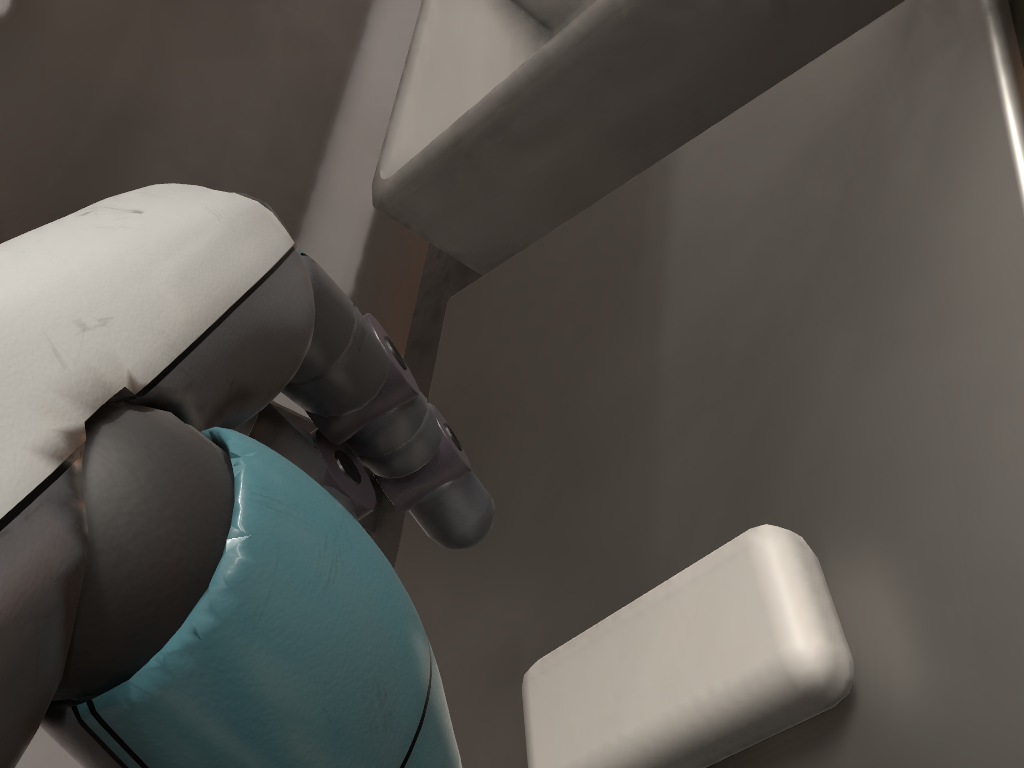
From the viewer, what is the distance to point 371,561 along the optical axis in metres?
0.108

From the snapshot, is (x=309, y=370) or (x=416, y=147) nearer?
(x=309, y=370)

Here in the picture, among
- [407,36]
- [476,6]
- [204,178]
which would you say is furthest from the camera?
[407,36]

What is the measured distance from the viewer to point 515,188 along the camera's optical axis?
567 mm

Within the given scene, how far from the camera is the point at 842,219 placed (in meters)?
0.253

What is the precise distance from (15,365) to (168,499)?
1.8 centimetres

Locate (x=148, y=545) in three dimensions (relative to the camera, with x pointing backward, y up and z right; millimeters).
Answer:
(-89, -15, -34)

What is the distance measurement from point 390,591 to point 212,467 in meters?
0.025

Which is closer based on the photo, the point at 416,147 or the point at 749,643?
the point at 749,643

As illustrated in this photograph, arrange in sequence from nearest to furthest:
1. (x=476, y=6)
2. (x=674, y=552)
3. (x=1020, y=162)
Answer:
1. (x=1020, y=162)
2. (x=674, y=552)
3. (x=476, y=6)

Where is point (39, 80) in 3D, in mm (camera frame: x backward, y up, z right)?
(-718, 227, -353)

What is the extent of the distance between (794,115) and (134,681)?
255mm

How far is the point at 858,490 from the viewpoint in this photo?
212 millimetres

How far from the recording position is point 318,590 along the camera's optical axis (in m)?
0.099

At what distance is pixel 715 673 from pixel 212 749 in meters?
0.126

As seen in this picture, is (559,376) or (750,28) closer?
(559,376)

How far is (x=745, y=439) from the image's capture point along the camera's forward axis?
9.66 inches

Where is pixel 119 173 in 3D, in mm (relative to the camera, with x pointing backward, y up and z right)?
(-736, 161, -301)

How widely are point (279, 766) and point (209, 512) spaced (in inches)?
1.06

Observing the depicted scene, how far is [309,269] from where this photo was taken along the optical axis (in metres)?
0.168

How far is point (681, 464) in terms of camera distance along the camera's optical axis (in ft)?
0.851

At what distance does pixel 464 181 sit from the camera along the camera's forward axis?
568 millimetres

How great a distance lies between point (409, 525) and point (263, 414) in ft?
0.583
